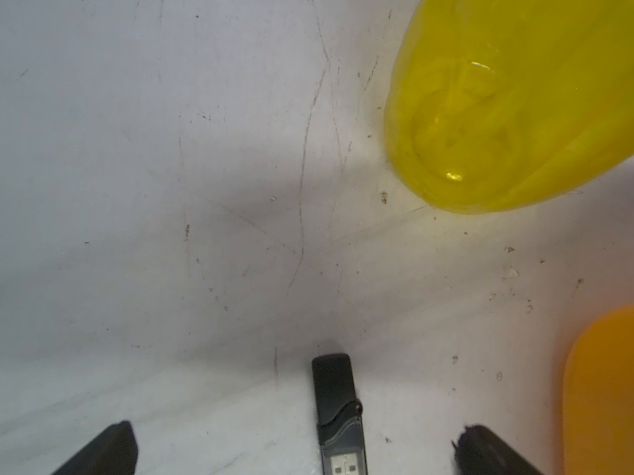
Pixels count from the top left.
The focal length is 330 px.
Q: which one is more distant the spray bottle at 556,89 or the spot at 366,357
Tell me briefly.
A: The spot at 366,357, I'd say.
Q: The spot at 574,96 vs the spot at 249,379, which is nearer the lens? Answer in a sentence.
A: The spot at 574,96 is closest.
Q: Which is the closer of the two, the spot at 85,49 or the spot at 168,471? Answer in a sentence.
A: The spot at 168,471 is nearer.
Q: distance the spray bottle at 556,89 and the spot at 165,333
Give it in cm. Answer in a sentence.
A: The distance is about 16.3 centimetres.
